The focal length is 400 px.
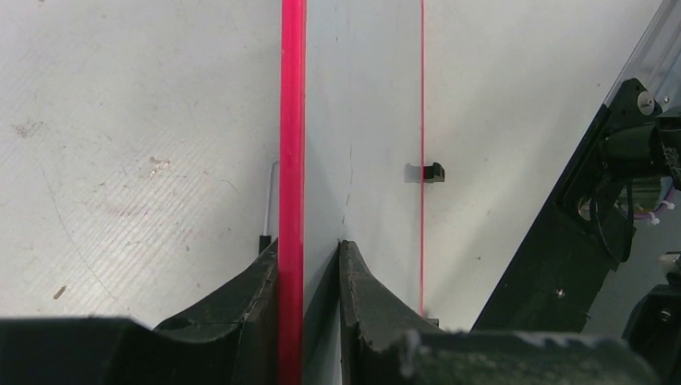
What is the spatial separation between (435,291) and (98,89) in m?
0.360

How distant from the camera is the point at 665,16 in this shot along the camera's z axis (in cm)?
53.9

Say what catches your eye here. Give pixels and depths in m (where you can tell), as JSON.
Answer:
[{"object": "small black clip", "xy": [431, 171], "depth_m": 0.385}, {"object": "whiteboard", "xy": [363, 115]}]

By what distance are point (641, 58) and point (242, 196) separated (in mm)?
531

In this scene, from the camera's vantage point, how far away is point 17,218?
0.293 metres

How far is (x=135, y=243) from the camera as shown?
32.0cm

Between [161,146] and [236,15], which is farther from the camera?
[236,15]

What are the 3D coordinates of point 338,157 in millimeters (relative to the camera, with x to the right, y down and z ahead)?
(-1, -13, 145)

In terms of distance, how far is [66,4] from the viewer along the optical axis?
309 millimetres

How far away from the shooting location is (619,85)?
1.669 ft

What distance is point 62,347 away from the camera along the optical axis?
3.2cm

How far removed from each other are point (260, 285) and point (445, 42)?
0.396 m

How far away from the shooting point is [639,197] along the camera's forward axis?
1.682 feet

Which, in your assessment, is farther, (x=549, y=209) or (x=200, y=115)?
(x=549, y=209)

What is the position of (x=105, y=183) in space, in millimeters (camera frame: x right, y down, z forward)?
(-189, -7, 314)

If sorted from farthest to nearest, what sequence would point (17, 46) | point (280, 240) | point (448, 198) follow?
point (448, 198) > point (17, 46) > point (280, 240)

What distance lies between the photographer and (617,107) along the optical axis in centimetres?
49.7

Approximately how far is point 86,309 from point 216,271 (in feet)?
0.341
